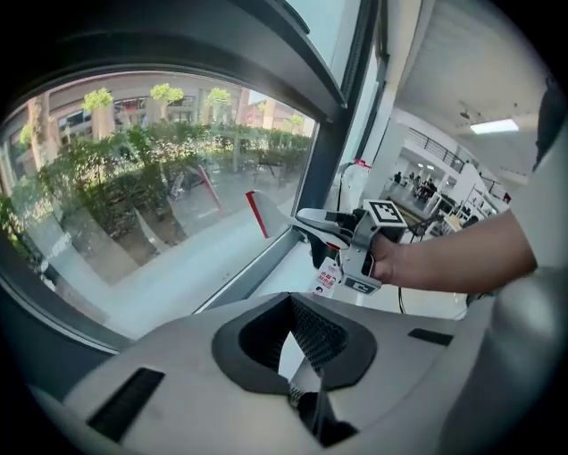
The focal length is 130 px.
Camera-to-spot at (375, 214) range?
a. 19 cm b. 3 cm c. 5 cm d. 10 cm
a

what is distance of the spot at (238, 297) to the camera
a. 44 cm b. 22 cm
a

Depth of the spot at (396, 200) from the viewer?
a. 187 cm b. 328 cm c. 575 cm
b

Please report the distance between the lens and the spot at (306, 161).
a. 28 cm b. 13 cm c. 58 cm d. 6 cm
c

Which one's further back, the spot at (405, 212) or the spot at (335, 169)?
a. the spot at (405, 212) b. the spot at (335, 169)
a

